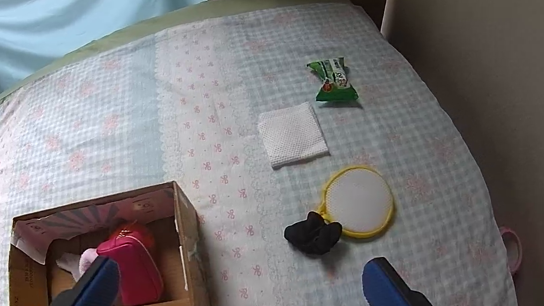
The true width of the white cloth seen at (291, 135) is 3.9 in.
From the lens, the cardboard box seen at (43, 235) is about 17.1 in away.
